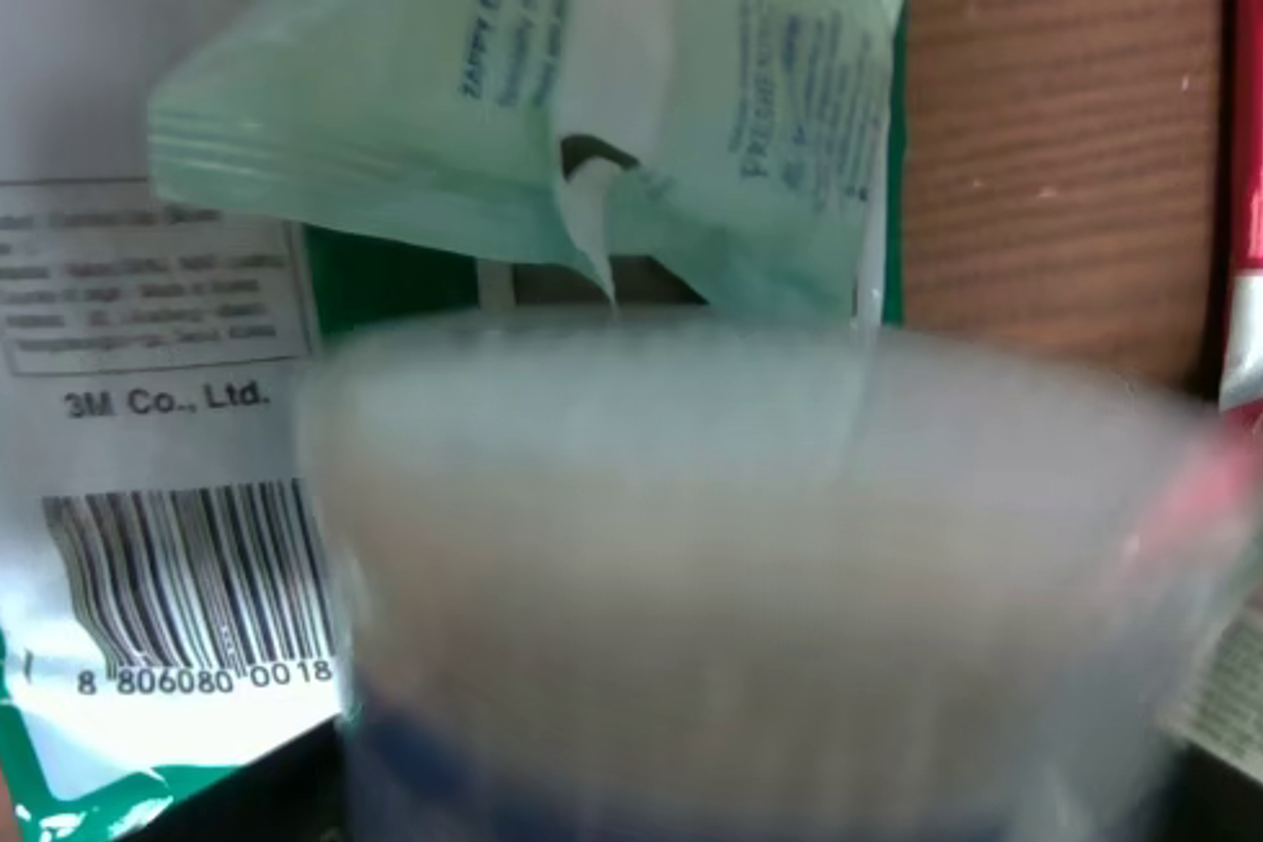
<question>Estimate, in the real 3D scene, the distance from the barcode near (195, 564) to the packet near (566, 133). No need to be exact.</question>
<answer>3 in</answer>
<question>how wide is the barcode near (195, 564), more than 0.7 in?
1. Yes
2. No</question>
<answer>1</answer>
